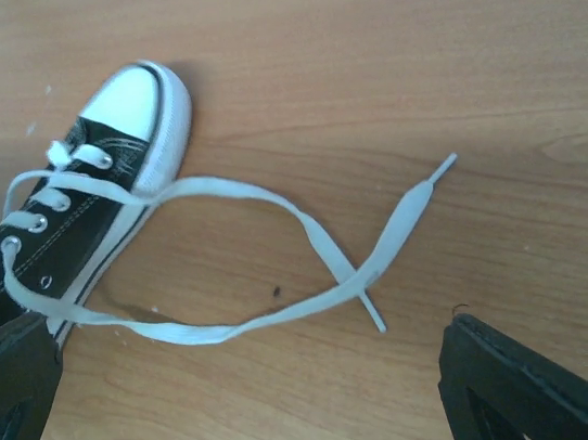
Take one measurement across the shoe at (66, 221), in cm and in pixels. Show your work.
True size ≈ 6.0 cm
Opposite edges: (31, 194), (113, 258)
Size in pixels = sqrt((113 - 31)^2 + (258 - 194)^2) = 104 px
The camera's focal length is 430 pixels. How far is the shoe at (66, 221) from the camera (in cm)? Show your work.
Depth = focal length * true size / size in pixels = 430 * 6.0 / 104 = 24.8 cm
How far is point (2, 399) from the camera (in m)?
0.07
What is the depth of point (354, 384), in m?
0.18
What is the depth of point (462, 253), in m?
0.19
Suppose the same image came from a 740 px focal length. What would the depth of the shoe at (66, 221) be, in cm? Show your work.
Depth = focal length * true size / size in pixels = 740 * 6.0 / 104 = 42.7 cm
